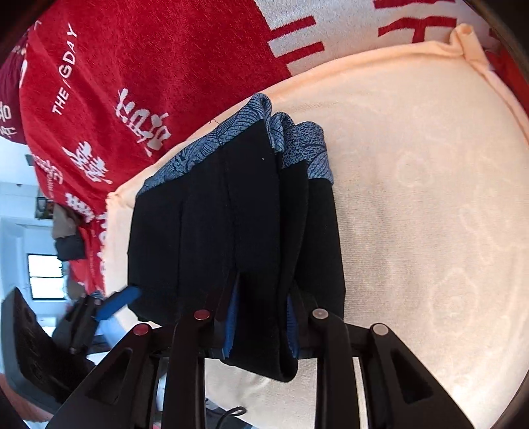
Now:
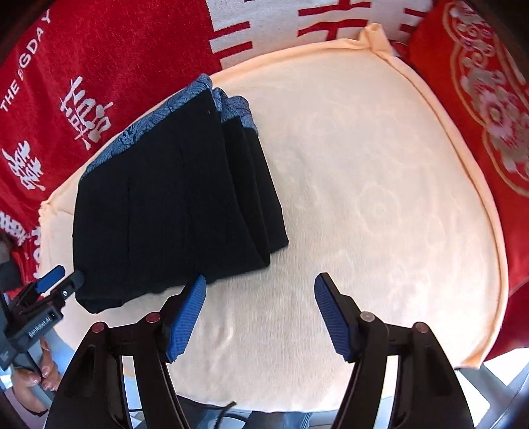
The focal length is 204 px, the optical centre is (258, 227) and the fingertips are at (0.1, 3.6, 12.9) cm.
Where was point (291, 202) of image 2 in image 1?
[359, 276]
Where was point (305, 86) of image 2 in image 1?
[394, 108]
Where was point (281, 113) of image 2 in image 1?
[366, 146]
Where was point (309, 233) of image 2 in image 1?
[370, 317]
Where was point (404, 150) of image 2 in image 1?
[502, 223]
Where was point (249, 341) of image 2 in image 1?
[280, 392]
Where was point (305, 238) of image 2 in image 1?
[364, 322]
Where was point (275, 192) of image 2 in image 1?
[341, 259]
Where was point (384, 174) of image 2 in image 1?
[473, 257]
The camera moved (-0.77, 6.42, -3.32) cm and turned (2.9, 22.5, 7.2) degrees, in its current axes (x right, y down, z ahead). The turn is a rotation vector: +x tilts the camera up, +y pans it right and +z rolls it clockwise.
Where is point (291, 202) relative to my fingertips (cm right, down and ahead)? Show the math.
Match in image 1: (359, 276)
Lens distortion: large, but it mostly cancels out here
Without the rotation = (359, 276) rotated by (-2.9, -22.5, -7.2) degrees = (278, 274)
Shift in y = 274 - 202 = 72 px
Pixels from centre = 274 - 227 = 47 px
Depth = (focal length * move down - pixels from centre * move ahead) / shift = (204 * 6.42 - 47 * (-3.32)) / 72 = (1309.68 - (-156.04)) / 72 = 1465.72 / 72 = 20.4 cm
Right of the camera = (x - centre x) * depth / focal length = (291 - 258) * 20.4 / 204 = 3.3 cm
Down from the camera = (y - centre y) * depth / focal length = (202 - 227) * 20.4 / 204 = -2.5 cm
Offset = (right, down, depth) - fingertips = (3.3, -2.5, 20.4) - (0.1, 3.6, 12.9) = (3.2, -6.1, 7.5) cm
Between the fingers? no
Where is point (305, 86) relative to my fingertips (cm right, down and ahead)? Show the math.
Match in image 1: (394, 108)
Lens distortion: too large to triangulate
Depth: about 20.9 cm
Right of the camera: about 6.0 cm
Down from the camera: about -17.9 cm
Offset = (right, down, depth) - fingertips = (6.0, -17.9, 20.9) - (0.1, 3.6, 12.9) = (5.9, -21.5, 8.0) cm
Between the fingers? no
